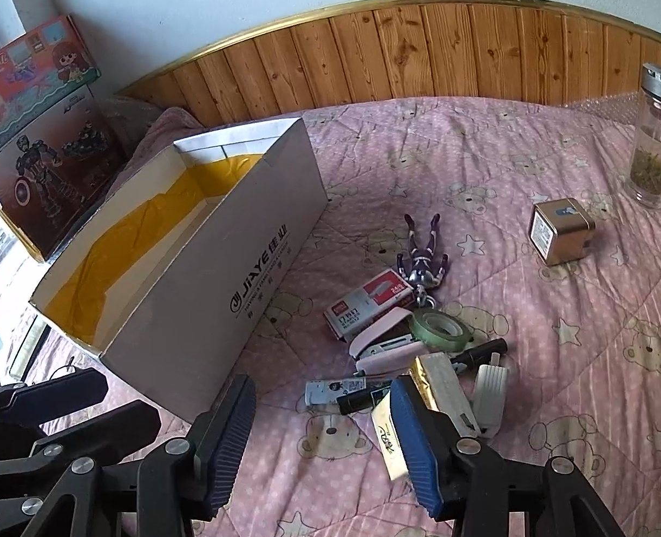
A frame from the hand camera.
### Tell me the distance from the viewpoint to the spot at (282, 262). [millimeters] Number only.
334

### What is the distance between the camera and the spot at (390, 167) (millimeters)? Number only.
445

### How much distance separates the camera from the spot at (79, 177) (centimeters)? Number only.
72.8

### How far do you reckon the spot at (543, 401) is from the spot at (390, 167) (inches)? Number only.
13.9

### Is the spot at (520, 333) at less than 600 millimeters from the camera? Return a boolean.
True

